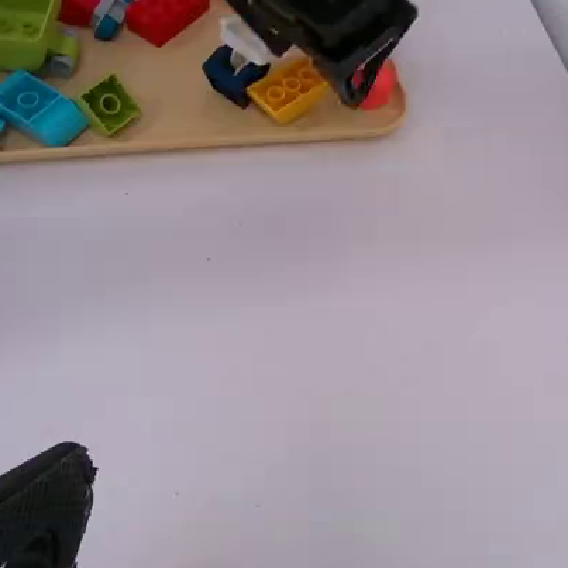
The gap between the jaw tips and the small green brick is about 14.7 in.
